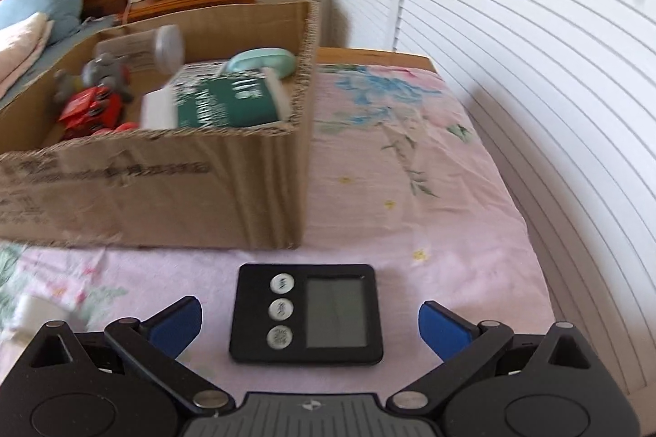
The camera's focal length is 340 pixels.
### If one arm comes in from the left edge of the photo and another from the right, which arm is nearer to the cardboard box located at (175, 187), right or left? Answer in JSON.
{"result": "left"}

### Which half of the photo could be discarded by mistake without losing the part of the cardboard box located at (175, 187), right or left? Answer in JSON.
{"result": "right"}

